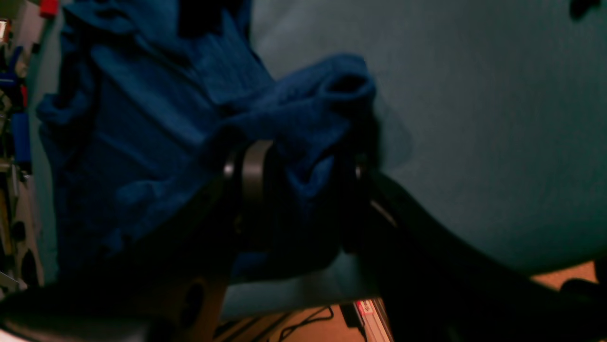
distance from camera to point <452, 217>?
Somewhere near 113 millimeters.
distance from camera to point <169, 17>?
Somewhere near 204 millimeters.
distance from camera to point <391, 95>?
Somewhere near 127 millimeters.
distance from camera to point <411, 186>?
Somewhere near 123 millimeters.
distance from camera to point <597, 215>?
Somewhere near 89 millimeters.
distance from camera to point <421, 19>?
Somewhere near 118 millimeters.
